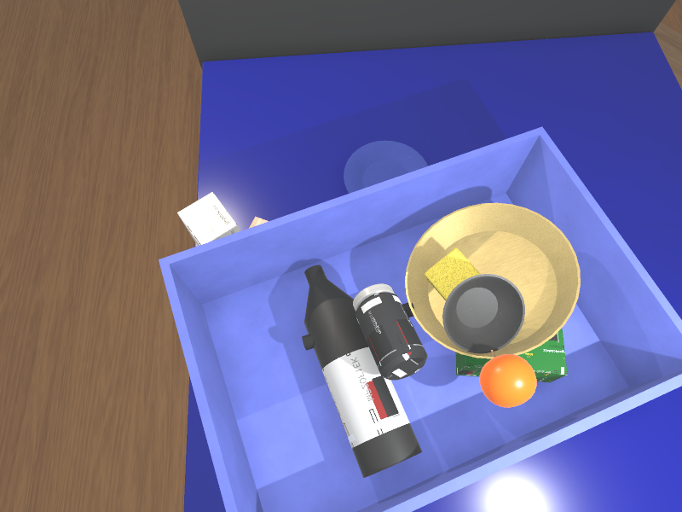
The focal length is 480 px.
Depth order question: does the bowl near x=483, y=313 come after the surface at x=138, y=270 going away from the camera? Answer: No
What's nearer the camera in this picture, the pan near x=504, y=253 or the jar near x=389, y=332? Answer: The jar, it seems.
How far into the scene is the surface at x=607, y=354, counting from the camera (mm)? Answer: Roughly 765 mm.
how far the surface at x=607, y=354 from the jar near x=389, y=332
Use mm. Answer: It's about 391 mm.
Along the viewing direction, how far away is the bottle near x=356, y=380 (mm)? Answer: Around 663 mm.
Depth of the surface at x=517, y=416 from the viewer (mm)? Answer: Roughly 726 mm from the viewpoint.
